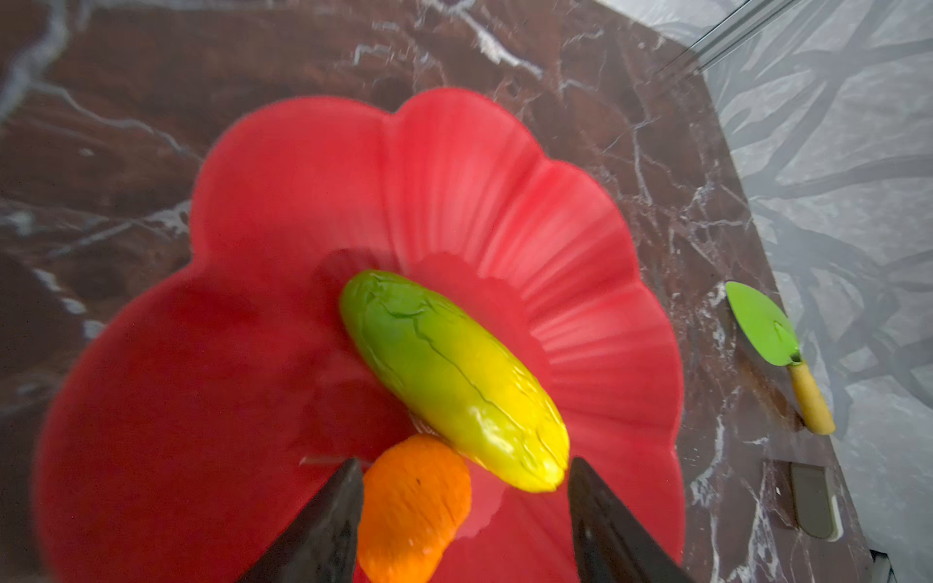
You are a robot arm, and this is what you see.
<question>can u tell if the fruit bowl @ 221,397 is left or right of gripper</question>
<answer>left</answer>
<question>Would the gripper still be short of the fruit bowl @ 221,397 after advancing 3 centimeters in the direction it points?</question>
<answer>no</answer>
